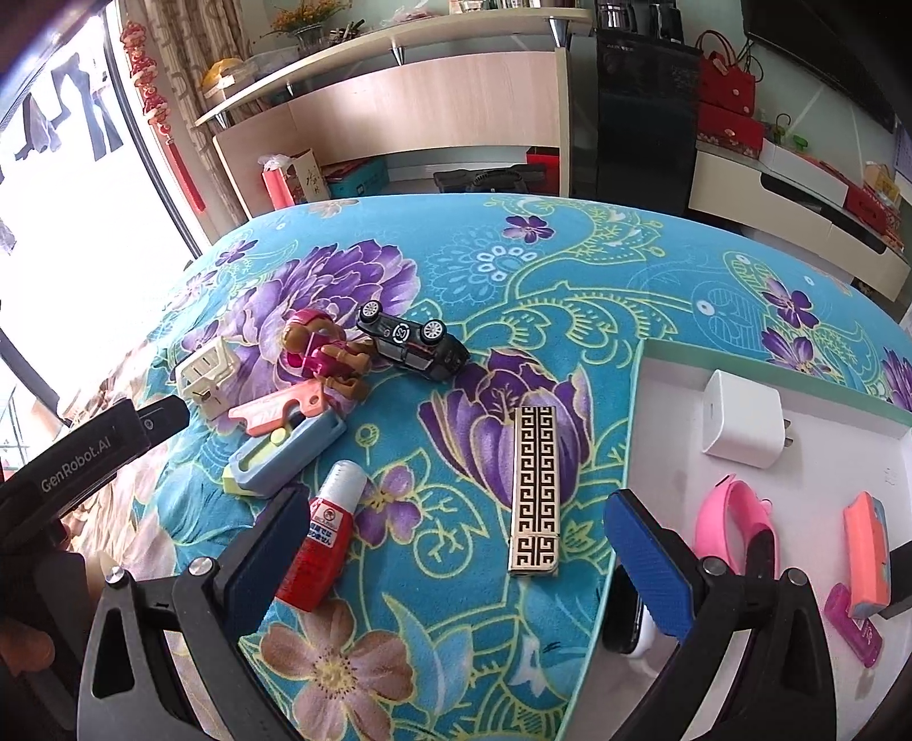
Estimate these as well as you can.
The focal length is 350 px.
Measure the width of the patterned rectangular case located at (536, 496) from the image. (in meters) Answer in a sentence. The estimated width of the patterned rectangular case located at (536, 496) is 0.020 meters.
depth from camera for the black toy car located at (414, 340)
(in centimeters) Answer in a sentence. From the viewpoint of this photo, the black toy car located at (414, 340) is 18.2 centimeters away.
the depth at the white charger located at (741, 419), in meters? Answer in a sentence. The white charger located at (741, 419) lies at roughly 0.123 meters from the camera.
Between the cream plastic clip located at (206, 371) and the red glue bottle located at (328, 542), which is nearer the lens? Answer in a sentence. Looking at the red glue bottle located at (328, 542) and the cream plastic clip located at (206, 371), the camera sits closer to the red glue bottle.
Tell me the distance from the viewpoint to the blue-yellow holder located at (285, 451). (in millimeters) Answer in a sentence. The camera sees the blue-yellow holder located at (285, 451) at a depth of 163 millimeters.
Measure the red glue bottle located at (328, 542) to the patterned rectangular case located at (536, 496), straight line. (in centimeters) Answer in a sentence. In the real scene, the red glue bottle located at (328, 542) and the patterned rectangular case located at (536, 496) are separated by 9.1 centimeters, point to point.
